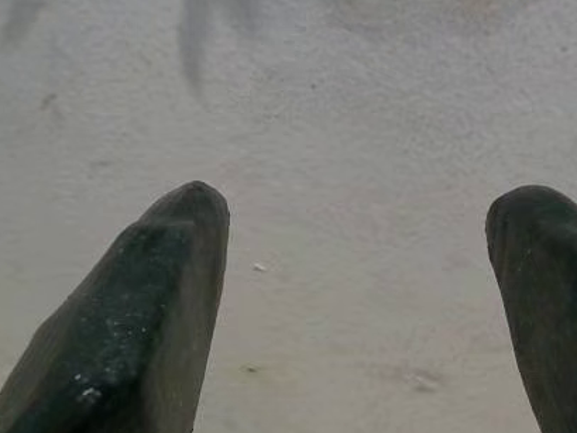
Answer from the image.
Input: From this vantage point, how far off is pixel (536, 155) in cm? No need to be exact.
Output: 19 cm
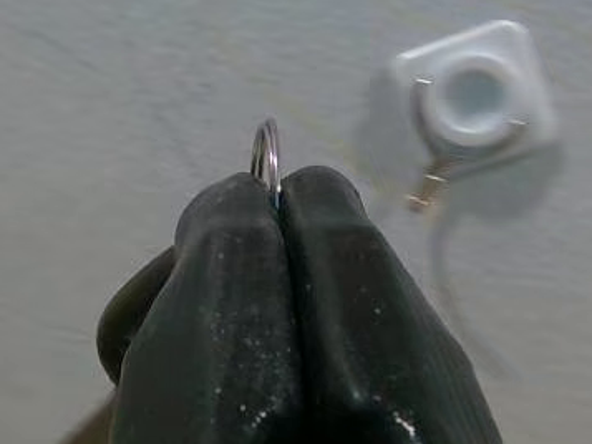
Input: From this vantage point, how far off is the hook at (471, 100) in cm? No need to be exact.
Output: 22 cm
